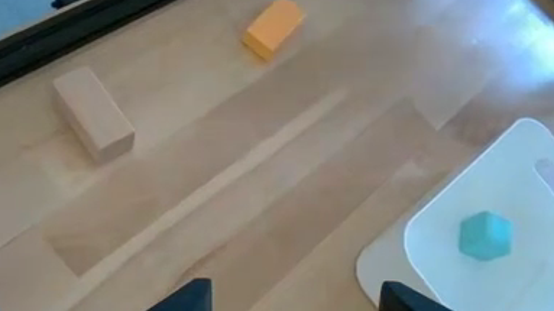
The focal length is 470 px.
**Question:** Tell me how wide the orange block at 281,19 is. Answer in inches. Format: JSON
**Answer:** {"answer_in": 1.3}

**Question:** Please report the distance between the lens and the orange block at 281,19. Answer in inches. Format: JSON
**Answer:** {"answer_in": 17.4}

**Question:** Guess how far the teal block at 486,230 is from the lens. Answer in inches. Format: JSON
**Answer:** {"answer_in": 15.9}

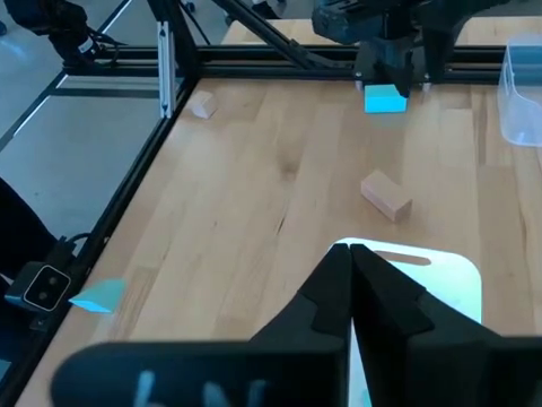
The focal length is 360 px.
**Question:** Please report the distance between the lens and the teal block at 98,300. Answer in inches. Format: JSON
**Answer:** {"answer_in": 17.3}

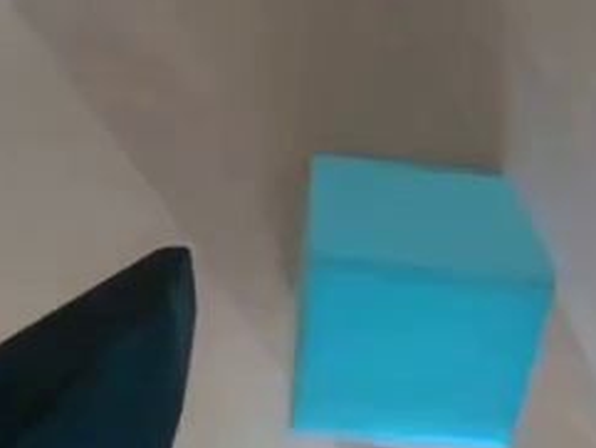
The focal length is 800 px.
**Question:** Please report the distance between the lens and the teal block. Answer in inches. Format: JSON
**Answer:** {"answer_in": 3.8}

